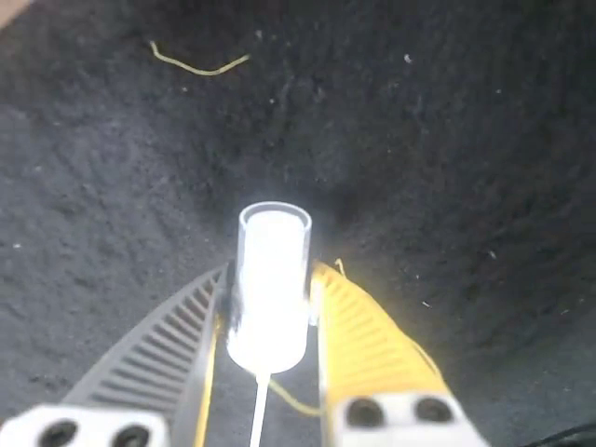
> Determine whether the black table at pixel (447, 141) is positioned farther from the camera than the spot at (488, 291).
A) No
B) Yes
A
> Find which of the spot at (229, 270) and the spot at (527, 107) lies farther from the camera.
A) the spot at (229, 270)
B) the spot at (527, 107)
A
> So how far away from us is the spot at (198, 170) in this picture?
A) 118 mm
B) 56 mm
A
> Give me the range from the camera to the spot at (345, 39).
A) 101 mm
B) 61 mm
A
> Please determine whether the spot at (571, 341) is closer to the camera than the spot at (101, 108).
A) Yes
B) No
B
